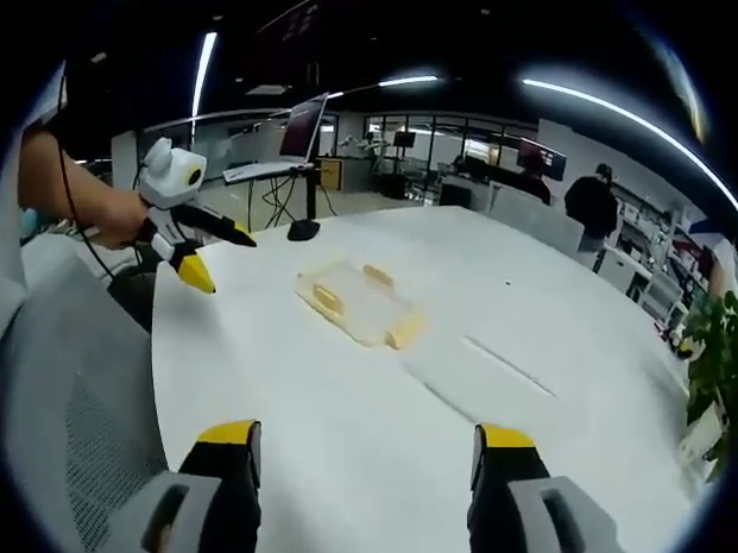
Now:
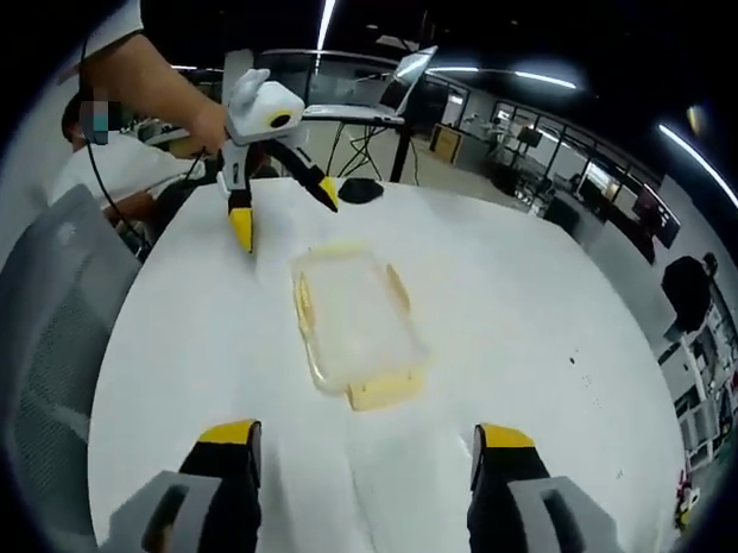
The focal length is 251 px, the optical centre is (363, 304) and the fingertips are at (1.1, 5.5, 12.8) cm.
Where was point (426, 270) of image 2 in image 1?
[386, 264]
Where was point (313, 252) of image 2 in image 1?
[304, 276]
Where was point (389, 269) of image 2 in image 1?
[366, 269]
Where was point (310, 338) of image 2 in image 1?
[342, 320]
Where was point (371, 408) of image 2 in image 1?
[406, 345]
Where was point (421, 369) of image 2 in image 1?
[421, 315]
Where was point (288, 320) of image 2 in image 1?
[315, 320]
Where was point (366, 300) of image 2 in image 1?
[362, 291]
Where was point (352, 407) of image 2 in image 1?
[394, 348]
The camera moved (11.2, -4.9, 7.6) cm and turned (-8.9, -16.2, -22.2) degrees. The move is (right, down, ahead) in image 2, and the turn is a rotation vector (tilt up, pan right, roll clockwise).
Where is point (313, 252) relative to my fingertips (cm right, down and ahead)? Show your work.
Same point in image 1: (304, 276)
Lens distortion: small
With the camera's turn undone = (304, 276) rotated by (8.9, 16.2, 22.2) degrees = (396, 230)
Shift in x = 396 − 313 = 83 px
Pixels from centre = 396 − 363 = 33 px
Depth = (focal length × move right − pixels from centre × move ahead) / shift = (251 × 11.2 − 33 × 7.6) / 83 = (2811.2 − 250.8) / 83 = 2560.4 / 83 = 30.8 cm
Right of the camera ≈ -6.3 cm
Down from the camera ≈ -6.5 cm
Offset = (right, down, depth) − fingertips = (-6.3, -6.5, 30.8) − (1.1, 5.5, 12.8) = (-7.4, -12.0, 18.0) cm
Is that point where the fingertips would close? no
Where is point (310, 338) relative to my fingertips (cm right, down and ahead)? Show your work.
Same point in image 1: (342, 320)
Lens distortion: small
With the camera's turn undone = (342, 320) rotated by (8.9, 16.2, 22.2) degrees = (415, 286)
Shift in x = 415 − 310 = 105 px
Pixels from centre = 415 − 363 = 52 px
Depth = (focal length × move right − pixels from centre × move ahead) / shift = (251 × 11.2 − 52 × 7.6) / 105 = (2811.2 − 395.2) / 105 = 2416 / 105 = 23.0 cm
Right of the camera = (x − centre x) × depth / focal length = (310 − 363) × 23.0 / 251 = -4.9 cm
Down from the camera = (y − centre y) × depth / focal length = (338 − 304) × 23.0 / 251 = 3.1 cm
Offset = (right, down, depth) − fingertips = (-4.9, 3.1, 23.0) − (1.1, 5.5, 12.8) = (-6.0, -2.4, 10.2) cm
Is that point where the fingertips would close? no
